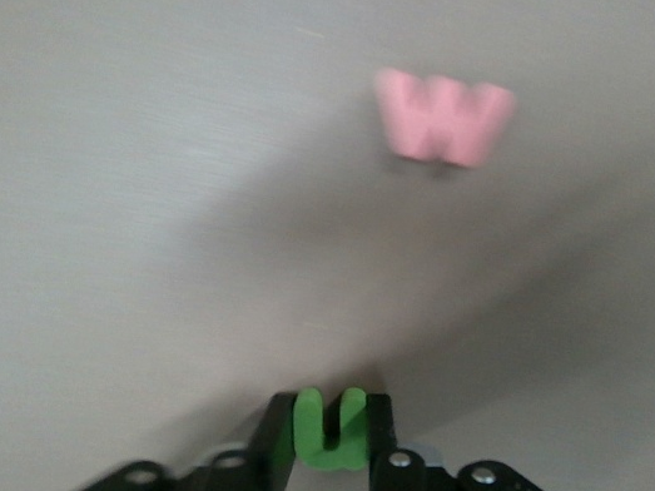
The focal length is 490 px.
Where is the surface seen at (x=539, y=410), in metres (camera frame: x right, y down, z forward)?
(0.070, 0.055, 0.157)

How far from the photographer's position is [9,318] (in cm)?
15.6

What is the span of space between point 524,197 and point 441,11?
0.061m

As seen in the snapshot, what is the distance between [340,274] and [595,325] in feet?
0.278

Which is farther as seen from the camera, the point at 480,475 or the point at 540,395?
the point at 540,395

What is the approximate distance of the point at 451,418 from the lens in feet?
0.518

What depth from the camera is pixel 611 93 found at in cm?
14.2

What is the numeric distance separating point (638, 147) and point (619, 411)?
87 millimetres

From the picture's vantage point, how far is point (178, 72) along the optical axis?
14.4cm

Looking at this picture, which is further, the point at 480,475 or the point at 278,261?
the point at 278,261

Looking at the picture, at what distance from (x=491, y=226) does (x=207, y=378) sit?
0.102m

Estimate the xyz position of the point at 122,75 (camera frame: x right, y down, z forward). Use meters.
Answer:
(-0.060, -0.050, 0.145)

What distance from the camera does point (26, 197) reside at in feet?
0.493

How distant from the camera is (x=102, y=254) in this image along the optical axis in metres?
0.152

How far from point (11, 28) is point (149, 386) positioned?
11.4 cm

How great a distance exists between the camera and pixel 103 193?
0.150 metres

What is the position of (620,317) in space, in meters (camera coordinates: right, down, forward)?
(0.095, 0.024, 0.152)

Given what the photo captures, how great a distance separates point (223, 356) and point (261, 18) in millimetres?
103

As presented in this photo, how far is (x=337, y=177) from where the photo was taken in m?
0.148

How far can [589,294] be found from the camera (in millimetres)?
151

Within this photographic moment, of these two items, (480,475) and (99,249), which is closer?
(480,475)
